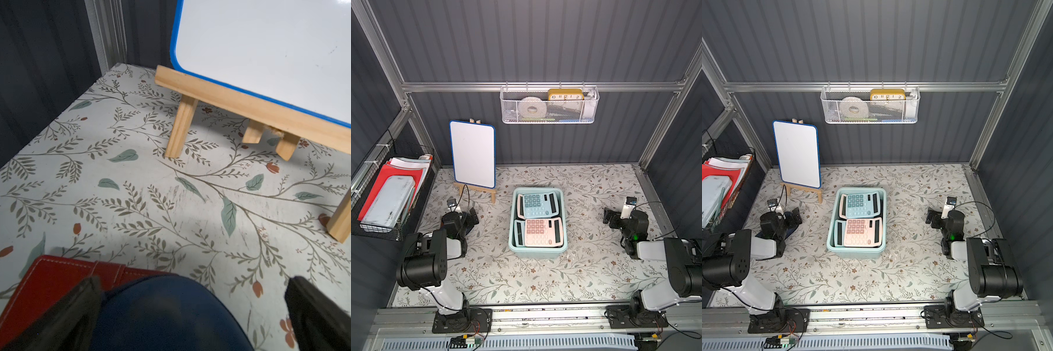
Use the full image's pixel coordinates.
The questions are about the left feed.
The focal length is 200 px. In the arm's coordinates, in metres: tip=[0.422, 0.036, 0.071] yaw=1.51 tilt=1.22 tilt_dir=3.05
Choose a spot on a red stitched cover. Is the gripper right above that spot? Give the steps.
Red stitched cover: pixel (56, 282)
Going straight down, the gripper lands at: (184, 313)
Offset right in the picture: about -0.085 m
Offset up in the picture: about 0.012 m
Picture right, in the arm's axes = (cos(yaw), sin(yaw)) = (cos(1.51), sin(1.51)) = (0.061, 0.998)
Picture up, in the arm's axes = (-sin(yaw), cos(yaw)) = (-0.998, 0.061)
Move = offset right * picture right + offset up * picture up = -0.085 * (0.061, 0.998) + 0.012 * (-0.998, 0.061) = (-0.017, -0.084) m
New position = tip + move = (0.422, 0.036) + (-0.017, -0.084) = (0.405, -0.048) m
Length of the move = sqrt((-0.017)^2 + (-0.084)^2) = 0.086 m
Lined up (within 0.02 m)? 0.086 >= 0.02, so no
